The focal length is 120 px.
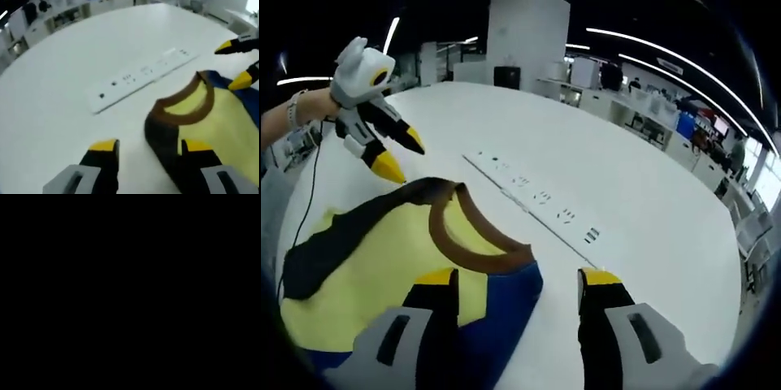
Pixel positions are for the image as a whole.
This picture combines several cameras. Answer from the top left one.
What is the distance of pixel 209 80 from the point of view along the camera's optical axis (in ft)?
0.673

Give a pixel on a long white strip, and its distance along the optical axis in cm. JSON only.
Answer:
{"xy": [144, 76], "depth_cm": 23.6}

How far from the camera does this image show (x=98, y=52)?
30.6 cm

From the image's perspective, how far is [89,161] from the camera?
0.247 ft

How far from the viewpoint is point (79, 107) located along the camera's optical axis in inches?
8.26

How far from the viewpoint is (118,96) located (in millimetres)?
215

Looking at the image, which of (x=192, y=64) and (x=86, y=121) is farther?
(x=192, y=64)

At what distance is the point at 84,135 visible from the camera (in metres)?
0.177

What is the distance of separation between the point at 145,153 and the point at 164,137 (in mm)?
35

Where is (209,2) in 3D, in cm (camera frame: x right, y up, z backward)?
(280.7, 355.2, -253.4)

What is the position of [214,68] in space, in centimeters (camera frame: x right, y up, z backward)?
(21.3, 7.2, -23.4)

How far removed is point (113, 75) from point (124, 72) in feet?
0.076

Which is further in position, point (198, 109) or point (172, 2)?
point (172, 2)

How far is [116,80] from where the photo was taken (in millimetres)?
237

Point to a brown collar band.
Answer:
[184,105]

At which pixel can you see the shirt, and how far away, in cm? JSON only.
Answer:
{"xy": [234, 127], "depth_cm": 14.2}

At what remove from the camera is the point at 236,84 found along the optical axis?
0.137 meters

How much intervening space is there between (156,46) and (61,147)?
1.065 ft

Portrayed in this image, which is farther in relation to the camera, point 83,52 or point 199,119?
point 83,52

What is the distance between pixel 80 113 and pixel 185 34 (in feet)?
1.320
